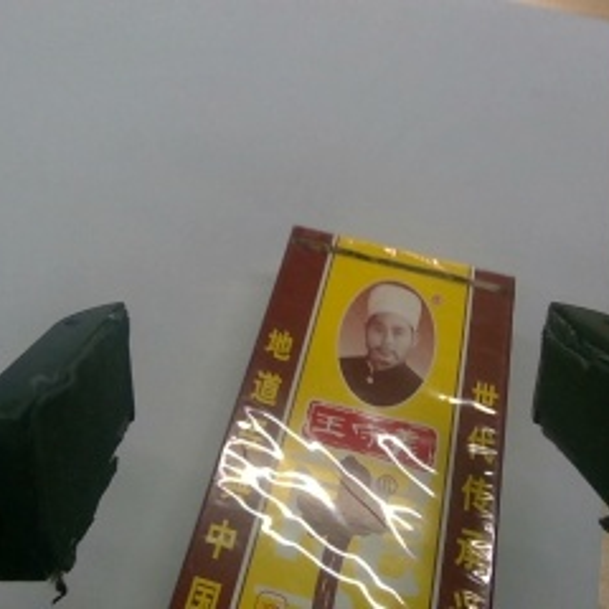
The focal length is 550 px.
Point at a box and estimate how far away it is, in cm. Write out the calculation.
Location: (348, 518)
Edges: (233, 417), (501, 437)
Apparent size = √((501 − 233)² + (437 − 417)²) = 269 px
Real size ≈ 5.8 cm
Distance from the camera = focal length × real size / apparent size = 550 × 5.8 / 269 = 11.9 cm
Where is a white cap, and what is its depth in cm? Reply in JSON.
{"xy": [392, 298], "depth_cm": 13.6}
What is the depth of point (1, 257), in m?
0.167
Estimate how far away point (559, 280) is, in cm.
16.7
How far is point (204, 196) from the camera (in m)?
0.179
